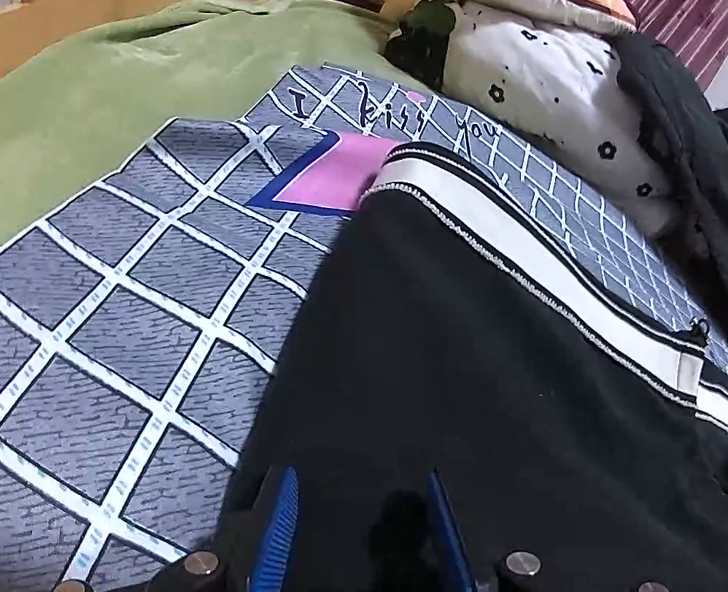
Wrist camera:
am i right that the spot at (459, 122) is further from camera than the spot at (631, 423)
Yes.
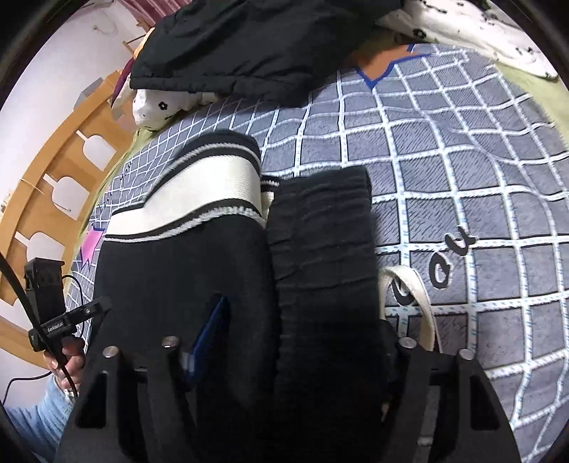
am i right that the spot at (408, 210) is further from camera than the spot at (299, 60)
No.
